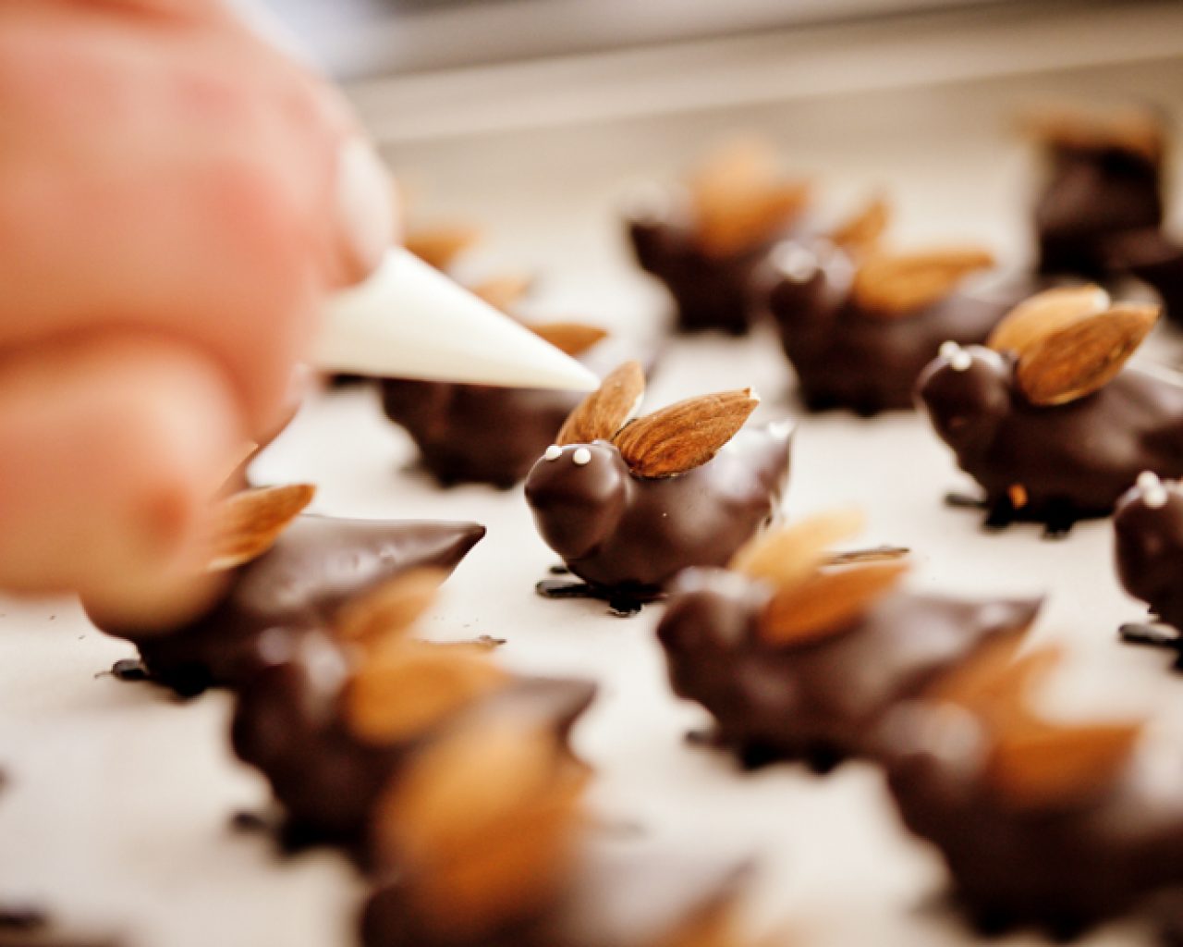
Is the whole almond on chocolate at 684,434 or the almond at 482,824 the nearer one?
The almond

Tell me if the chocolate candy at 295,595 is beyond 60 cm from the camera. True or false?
False

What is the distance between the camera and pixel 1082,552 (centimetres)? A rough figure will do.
Roughly 34 cm

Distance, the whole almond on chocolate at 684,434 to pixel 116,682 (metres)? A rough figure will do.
Roughly 0.09 m

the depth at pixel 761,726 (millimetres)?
Roughly 275 mm

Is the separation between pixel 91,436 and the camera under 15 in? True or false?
True

